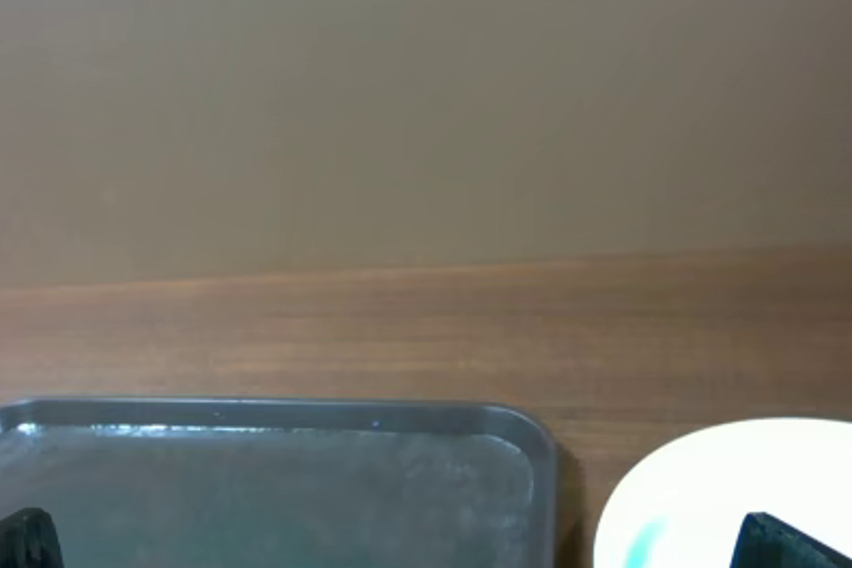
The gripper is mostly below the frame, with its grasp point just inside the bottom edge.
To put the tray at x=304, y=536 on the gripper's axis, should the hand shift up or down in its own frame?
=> down
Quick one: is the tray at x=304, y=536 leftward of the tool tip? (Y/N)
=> Y
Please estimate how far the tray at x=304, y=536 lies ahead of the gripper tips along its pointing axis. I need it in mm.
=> 195 mm
